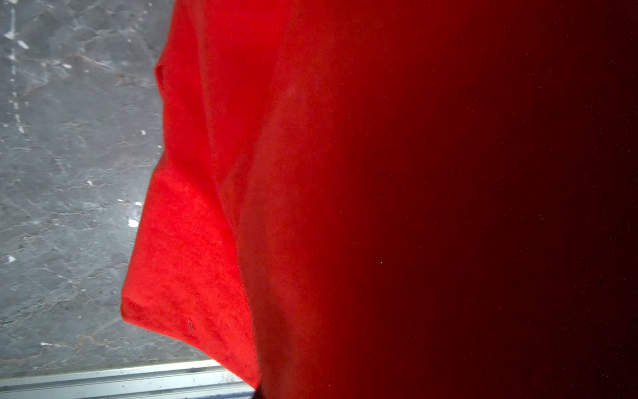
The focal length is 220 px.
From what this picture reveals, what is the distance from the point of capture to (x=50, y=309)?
7.68 inches

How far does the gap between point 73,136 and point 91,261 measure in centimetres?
9.6

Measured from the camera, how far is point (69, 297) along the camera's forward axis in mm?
192

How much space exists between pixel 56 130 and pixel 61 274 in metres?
0.115

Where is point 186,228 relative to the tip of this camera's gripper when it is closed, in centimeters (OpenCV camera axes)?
(-7.9, -3.2, 5.5)

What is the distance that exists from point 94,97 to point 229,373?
0.272 meters

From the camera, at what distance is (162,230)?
0.150 meters

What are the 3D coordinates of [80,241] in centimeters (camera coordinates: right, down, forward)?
(-17.5, 3.1, 17.3)

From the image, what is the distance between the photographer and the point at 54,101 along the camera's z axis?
0.447 ft

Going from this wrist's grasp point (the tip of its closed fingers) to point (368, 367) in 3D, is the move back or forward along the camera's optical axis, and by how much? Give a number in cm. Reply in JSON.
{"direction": "back", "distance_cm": 4.0}

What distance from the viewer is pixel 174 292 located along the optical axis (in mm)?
156

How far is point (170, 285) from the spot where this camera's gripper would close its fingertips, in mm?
111

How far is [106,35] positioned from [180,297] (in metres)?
0.156

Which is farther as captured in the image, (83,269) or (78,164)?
(83,269)

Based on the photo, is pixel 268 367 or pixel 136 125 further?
pixel 136 125

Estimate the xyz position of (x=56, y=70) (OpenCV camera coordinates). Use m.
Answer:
(-0.146, -0.071, 0.130)

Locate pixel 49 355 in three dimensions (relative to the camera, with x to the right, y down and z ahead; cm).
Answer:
(-24.8, 14.2, 21.5)

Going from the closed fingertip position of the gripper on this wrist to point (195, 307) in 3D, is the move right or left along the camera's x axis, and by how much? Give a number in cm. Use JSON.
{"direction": "left", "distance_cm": 7.6}

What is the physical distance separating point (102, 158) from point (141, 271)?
0.252 feet

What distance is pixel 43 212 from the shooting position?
0.530 ft

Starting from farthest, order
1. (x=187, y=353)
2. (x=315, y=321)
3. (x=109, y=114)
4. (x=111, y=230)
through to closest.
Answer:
1. (x=187, y=353)
2. (x=111, y=230)
3. (x=109, y=114)
4. (x=315, y=321)

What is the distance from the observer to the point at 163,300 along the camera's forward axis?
157 millimetres

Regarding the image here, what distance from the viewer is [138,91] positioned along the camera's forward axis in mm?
139

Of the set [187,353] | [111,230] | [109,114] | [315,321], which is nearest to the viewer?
[315,321]

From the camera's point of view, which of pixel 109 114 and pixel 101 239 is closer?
pixel 109 114

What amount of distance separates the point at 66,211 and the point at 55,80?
85mm

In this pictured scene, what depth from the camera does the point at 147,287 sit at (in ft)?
0.514
